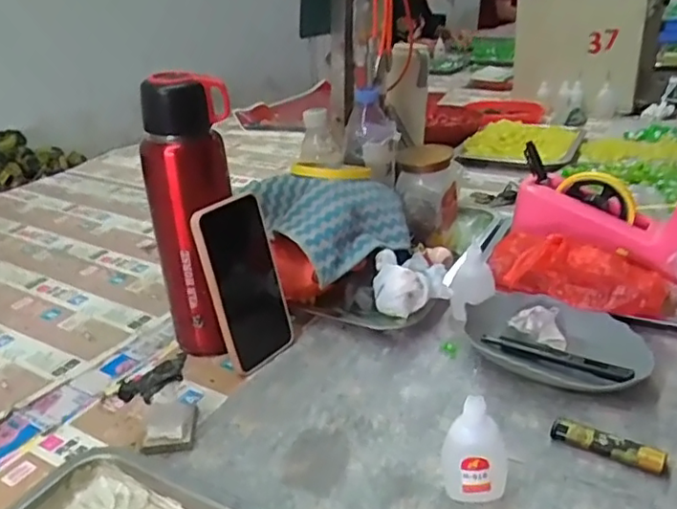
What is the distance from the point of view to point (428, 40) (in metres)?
2.181

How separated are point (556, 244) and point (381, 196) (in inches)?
7.72

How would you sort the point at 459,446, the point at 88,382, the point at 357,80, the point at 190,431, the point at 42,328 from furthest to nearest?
1. the point at 357,80
2. the point at 42,328
3. the point at 88,382
4. the point at 190,431
5. the point at 459,446

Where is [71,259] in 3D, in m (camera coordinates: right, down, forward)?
(-0.362, 0.007, 0.819)

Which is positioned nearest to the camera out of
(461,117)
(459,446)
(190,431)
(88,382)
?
(459,446)

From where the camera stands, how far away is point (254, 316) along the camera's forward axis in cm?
69.1

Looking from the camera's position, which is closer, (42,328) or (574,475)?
(574,475)

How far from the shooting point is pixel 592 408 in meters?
0.503

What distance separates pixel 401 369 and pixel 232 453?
0.175 m

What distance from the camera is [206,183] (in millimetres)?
543

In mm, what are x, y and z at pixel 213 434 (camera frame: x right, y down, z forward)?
(-103, 149, 500)

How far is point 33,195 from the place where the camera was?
1037 millimetres

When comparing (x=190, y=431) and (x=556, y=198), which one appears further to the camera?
(x=556, y=198)

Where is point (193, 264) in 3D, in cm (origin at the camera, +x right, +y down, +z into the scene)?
(-13.2, 0.9, 55.2)

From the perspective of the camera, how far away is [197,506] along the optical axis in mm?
419

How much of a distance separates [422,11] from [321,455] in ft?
7.314

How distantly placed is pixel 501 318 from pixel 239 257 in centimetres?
28.6

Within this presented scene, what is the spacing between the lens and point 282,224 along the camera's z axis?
0.623m

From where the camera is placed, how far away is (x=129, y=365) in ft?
1.955

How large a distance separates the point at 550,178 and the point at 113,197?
2.337 ft

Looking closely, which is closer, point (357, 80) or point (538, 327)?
point (538, 327)

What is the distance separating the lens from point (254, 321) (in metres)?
0.678

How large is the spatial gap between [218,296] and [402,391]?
0.604 ft
